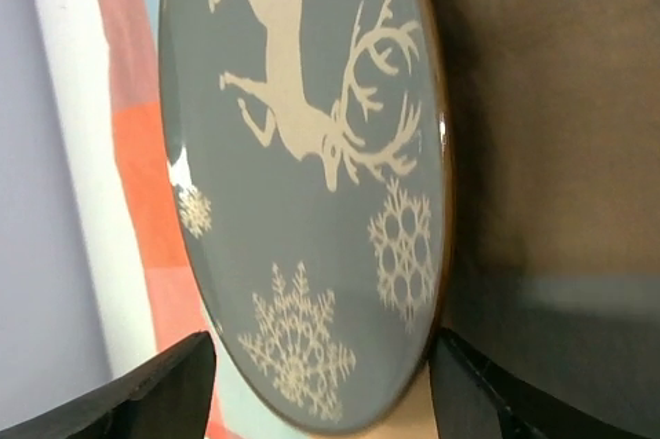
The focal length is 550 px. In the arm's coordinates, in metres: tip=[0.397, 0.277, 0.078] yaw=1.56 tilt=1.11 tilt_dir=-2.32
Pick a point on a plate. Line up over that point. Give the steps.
Plate: at (305, 123)
Spot straight below the gripper: (397, 322)
Gap right in the picture ~ -0.053 m
Gap up in the picture ~ 0.059 m
Picture right, in the arm's axes = (cos(yaw), sin(yaw)) = (cos(1.56), sin(1.56)) = (0.011, 1.000)
Picture up, in the arm's axes = (-sin(yaw), cos(yaw)) = (-1.000, 0.011)
Move = gap right * picture right + gap up * picture up = -0.053 * (0.011, 1.000) + 0.059 * (-1.000, 0.011) = (-0.060, -0.052) m
Target = tip + move = (0.397, 0.277) + (-0.060, -0.052) = (0.337, 0.225) m
Length of the move = sqrt((-0.060)**2 + (-0.052)**2) = 0.079 m
Lined up already (within 0.02 m)? 0.079 >= 0.02, so no
